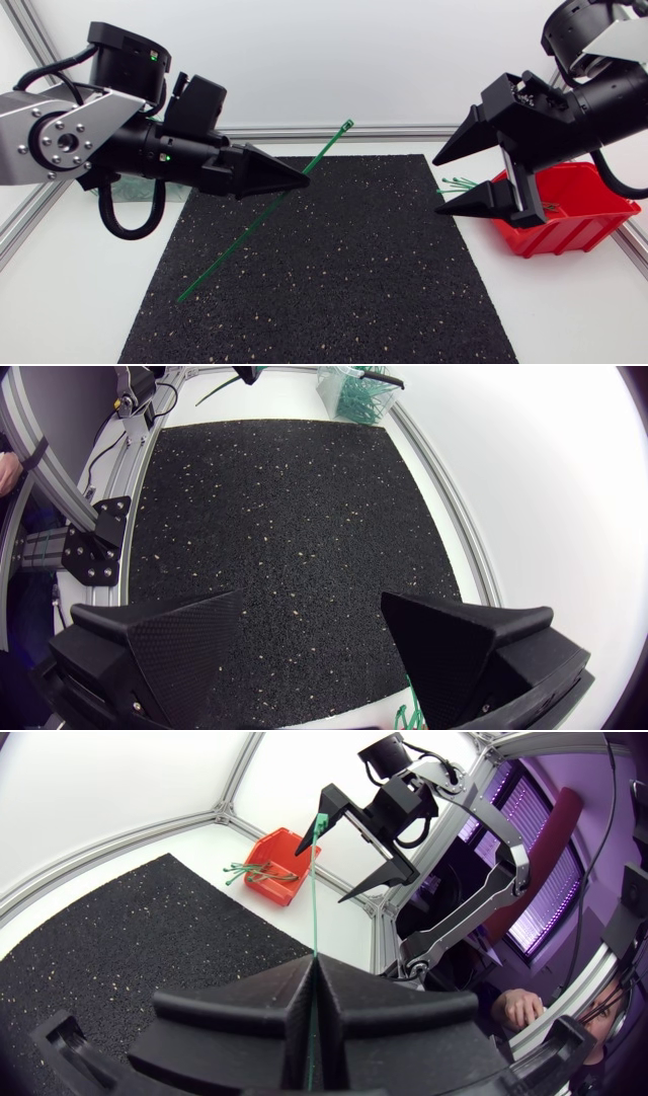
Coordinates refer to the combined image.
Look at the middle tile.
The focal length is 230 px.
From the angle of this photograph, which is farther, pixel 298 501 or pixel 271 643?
pixel 298 501

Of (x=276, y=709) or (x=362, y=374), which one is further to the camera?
(x=362, y=374)

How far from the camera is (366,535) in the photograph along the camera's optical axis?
1.312 ft

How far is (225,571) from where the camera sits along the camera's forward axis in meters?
0.318

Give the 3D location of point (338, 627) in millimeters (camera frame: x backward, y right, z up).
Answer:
(-317, 34, -134)

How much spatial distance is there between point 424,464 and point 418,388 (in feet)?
0.894

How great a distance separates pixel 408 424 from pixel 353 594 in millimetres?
545

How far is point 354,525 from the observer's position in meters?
0.403

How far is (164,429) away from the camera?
16.43 inches

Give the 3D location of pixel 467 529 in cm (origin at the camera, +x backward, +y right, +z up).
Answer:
(-45.3, 35.7, 1.5)

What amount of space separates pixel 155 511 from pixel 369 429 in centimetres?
54.2

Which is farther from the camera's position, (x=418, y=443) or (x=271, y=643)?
(x=418, y=443)

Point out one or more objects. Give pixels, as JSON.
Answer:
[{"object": "transparent bin", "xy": [349, 391]}]

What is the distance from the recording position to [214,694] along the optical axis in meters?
0.235

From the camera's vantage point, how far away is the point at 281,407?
1.777 ft

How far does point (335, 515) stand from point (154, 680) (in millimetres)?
381

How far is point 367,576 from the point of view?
0.364m

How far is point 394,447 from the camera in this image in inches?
21.49
